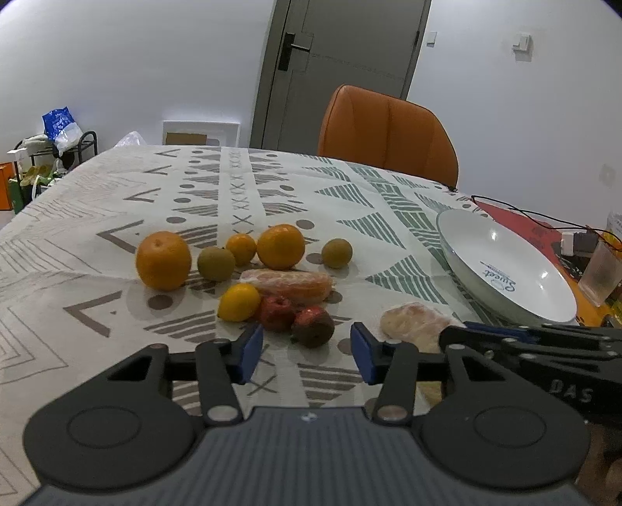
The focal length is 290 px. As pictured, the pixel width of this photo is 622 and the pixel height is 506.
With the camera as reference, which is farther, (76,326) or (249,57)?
(249,57)

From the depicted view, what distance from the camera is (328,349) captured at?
0.577 feet

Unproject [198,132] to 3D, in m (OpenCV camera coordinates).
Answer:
(-0.615, -0.711, 1.431)

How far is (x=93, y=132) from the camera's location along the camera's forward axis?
123.2cm

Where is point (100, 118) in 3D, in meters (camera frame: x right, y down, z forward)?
(-1.234, -0.835, 1.233)

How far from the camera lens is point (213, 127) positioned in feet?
4.715

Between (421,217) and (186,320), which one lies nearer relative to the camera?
(186,320)

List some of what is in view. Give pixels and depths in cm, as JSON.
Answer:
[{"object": "dark red small fruit", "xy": [313, 326], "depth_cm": 16.7}]

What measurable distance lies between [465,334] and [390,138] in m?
0.759

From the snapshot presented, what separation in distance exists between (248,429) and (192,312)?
0.456ft

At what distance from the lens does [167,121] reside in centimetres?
134.9

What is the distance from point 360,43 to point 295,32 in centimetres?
37.5

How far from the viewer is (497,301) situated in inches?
8.22

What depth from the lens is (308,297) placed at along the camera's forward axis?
7.63 inches

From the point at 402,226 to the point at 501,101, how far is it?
1.028m

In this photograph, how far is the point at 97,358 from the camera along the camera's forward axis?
0.417 ft

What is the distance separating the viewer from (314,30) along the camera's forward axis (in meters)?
1.212

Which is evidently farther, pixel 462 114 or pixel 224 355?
pixel 462 114
